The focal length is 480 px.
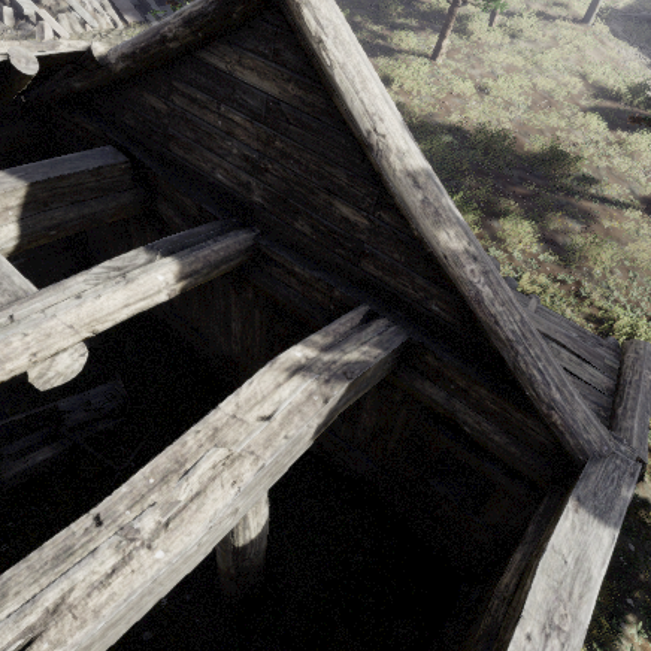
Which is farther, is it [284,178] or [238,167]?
[238,167]

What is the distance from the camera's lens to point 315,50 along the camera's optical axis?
159 inches

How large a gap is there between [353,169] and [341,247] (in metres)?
0.82

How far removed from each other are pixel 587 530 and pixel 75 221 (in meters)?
6.26

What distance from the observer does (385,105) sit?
4072mm

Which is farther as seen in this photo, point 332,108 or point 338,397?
point 332,108

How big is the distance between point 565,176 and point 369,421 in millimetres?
12401

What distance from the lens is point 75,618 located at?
8.88 feet

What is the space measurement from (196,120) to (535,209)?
11006 millimetres

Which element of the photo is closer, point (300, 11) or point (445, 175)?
point (300, 11)

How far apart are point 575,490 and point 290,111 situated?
4206mm

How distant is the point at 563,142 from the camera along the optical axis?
16732mm

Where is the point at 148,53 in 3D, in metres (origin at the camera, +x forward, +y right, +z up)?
(5.25, -1.93, 3.00)

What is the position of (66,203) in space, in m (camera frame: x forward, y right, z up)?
(5.84, -3.10, 1.47)

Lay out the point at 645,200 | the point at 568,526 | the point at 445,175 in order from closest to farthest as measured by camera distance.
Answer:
1. the point at 568,526
2. the point at 445,175
3. the point at 645,200

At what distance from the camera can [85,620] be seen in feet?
8.87

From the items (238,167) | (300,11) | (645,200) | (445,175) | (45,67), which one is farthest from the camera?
(645,200)

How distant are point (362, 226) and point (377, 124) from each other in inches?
39.0

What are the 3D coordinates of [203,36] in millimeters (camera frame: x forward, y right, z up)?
(4782, -1211, 2910)

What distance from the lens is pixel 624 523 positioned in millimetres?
7908

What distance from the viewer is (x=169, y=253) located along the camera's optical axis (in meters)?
5.07

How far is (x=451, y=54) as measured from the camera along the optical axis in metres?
19.8

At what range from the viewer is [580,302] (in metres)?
11.4
